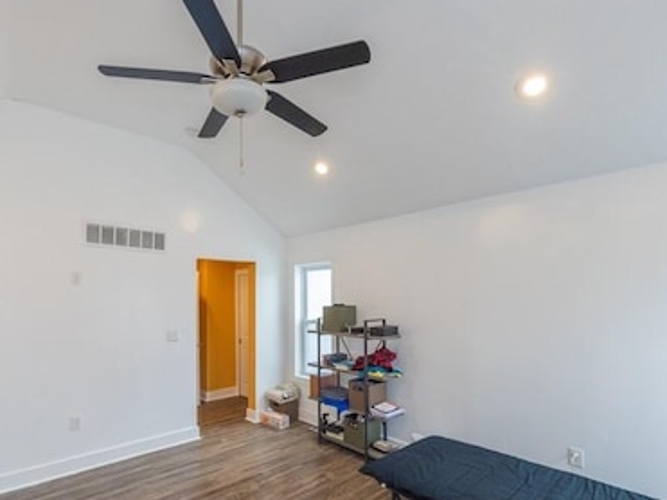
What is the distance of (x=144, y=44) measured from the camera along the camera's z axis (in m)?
2.40

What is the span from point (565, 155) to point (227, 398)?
17.3 ft

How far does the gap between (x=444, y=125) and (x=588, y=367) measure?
2.01 m

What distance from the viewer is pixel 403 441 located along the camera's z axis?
12.2ft

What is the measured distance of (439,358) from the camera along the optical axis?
142 inches

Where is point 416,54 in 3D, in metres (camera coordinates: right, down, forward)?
(0.45, -1.10, 2.50)

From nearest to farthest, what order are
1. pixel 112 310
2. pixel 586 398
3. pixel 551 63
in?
pixel 551 63 → pixel 586 398 → pixel 112 310

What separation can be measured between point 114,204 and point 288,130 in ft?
5.90

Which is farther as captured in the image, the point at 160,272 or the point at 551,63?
the point at 160,272

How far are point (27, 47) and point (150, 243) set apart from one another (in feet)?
5.96

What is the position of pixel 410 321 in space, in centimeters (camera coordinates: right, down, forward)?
(74, 76, 386)

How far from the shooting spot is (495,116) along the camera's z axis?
278 cm

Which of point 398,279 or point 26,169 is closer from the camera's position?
point 26,169

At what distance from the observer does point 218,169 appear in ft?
14.2

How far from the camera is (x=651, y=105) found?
8.14ft

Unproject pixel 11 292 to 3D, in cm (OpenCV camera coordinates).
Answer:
(-266, 36, 282)

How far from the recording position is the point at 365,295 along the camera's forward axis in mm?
4244

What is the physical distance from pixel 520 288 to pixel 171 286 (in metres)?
3.26

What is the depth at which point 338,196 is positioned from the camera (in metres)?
4.05

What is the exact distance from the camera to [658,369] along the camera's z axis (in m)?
2.61

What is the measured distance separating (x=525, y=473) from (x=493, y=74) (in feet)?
8.27

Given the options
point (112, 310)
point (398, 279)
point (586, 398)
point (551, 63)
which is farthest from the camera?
point (398, 279)
